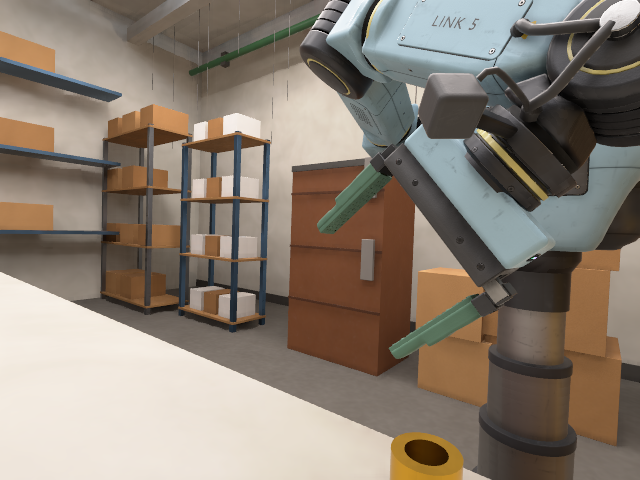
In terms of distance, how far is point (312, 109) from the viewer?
15.181 ft

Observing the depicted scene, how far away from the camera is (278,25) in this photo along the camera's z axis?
16.402 feet

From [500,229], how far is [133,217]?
19.320ft

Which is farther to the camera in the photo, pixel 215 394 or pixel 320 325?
pixel 320 325

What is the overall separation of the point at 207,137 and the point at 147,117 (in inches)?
33.91

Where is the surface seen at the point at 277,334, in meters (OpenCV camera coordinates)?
(-0.423, 0.942, 3.569)

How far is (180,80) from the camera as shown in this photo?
5822mm

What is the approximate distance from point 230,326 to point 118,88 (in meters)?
3.91

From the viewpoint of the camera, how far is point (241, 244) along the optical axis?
3.73 meters

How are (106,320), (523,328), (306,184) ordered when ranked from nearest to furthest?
(523,328) < (106,320) < (306,184)

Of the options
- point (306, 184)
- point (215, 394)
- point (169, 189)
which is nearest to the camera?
point (215, 394)

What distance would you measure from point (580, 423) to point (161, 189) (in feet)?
14.12

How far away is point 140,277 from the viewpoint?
4.55 m

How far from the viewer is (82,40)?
4.72 m

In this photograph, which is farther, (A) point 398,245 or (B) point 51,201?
(B) point 51,201

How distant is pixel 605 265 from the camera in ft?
6.11

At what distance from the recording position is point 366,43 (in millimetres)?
320

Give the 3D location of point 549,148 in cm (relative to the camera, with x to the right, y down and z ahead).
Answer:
(12.8, -5.1, 20.0)

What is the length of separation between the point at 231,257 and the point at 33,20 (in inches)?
152.74

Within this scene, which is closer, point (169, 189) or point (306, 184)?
point (306, 184)

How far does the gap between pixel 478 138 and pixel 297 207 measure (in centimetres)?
289.1

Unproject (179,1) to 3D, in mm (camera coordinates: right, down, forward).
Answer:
(-1653, -2807, 4215)

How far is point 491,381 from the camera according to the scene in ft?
1.99
